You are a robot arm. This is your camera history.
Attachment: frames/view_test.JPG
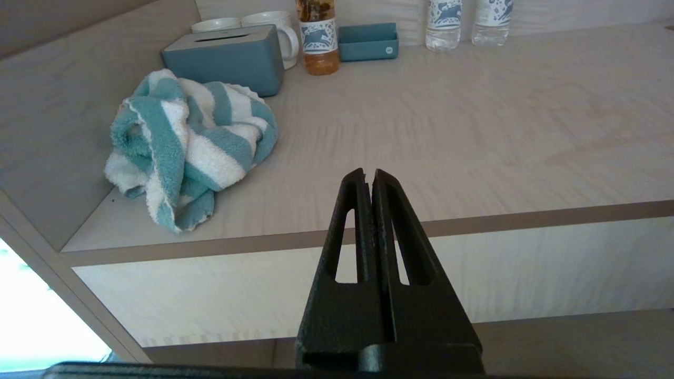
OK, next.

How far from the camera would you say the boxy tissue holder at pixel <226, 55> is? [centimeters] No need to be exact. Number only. 50
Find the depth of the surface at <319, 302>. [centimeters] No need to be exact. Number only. 8
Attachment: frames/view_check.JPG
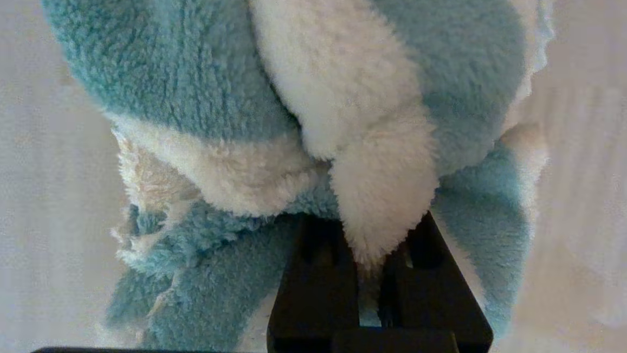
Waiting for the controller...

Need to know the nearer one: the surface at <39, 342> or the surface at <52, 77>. surface at <52, 77>
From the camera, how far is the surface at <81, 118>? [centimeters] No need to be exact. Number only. 16
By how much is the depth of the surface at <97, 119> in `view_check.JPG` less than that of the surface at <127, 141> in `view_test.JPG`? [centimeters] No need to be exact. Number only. 20
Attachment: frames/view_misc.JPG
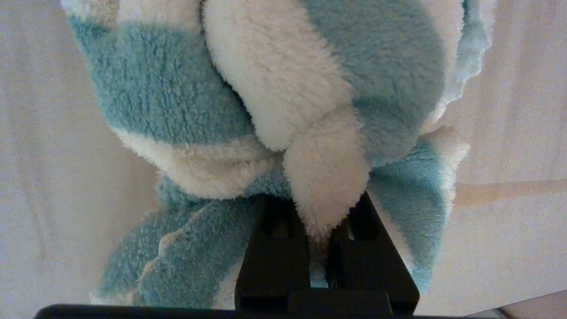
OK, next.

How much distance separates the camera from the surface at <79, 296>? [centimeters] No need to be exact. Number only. 18
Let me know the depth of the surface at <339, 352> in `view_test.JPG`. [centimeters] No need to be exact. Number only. 7
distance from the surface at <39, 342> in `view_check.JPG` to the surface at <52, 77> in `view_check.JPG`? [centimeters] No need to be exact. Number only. 14
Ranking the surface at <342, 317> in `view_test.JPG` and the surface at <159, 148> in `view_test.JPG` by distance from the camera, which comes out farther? surface at <159, 148> in `view_test.JPG`
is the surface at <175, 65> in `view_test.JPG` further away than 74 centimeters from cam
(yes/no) No
